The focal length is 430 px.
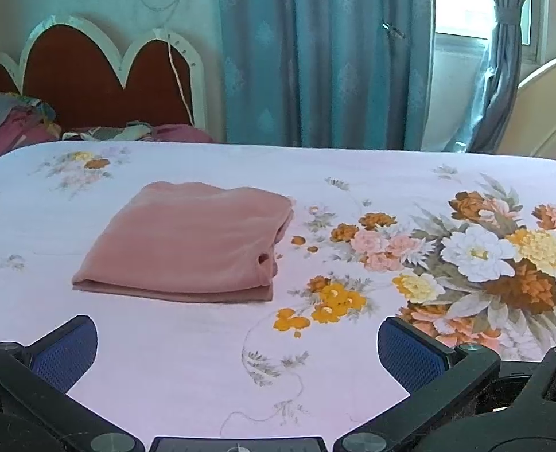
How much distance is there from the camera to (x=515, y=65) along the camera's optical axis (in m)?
1.41

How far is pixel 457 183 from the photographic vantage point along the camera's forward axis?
776 millimetres

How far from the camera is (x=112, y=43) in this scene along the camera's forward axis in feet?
5.79

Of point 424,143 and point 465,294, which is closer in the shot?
point 465,294

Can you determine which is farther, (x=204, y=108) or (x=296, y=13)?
(x=204, y=108)

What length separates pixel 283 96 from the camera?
169.4 cm

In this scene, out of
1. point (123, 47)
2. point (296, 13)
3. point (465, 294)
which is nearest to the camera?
point (465, 294)

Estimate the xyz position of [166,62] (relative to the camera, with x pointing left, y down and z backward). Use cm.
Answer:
(48.9, -73.5, -175.7)

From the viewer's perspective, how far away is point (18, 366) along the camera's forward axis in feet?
0.24

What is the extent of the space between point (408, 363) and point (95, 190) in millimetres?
761

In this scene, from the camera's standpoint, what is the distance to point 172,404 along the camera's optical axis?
0.35 m

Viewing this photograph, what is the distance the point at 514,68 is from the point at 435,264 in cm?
132.5

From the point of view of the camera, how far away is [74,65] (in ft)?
5.97

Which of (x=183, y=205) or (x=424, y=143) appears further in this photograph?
(x=424, y=143)

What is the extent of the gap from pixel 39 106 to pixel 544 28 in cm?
236.7

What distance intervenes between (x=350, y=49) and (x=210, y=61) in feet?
2.05

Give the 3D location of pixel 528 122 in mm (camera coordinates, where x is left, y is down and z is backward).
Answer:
(-1076, -429, -1550)

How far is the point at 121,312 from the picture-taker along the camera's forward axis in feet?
1.50

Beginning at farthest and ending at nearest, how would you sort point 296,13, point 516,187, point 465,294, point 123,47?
point 123,47
point 296,13
point 516,187
point 465,294

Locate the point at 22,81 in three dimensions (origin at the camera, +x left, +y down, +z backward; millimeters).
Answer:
(1364, -782, -1898)

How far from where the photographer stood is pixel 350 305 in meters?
0.48

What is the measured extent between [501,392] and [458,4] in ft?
5.77

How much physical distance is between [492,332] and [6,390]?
1.557 feet
